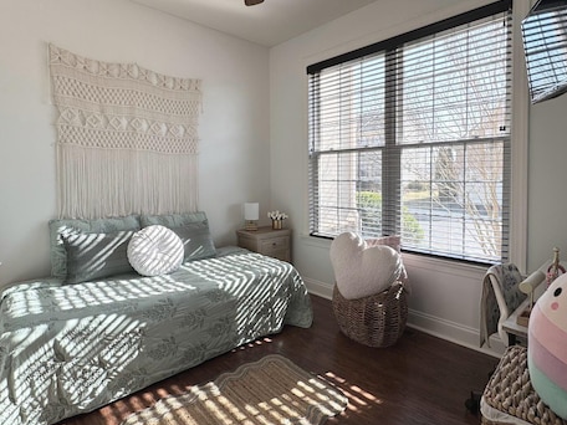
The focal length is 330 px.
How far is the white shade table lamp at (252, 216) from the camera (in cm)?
367.2
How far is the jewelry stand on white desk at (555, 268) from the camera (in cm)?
151.4
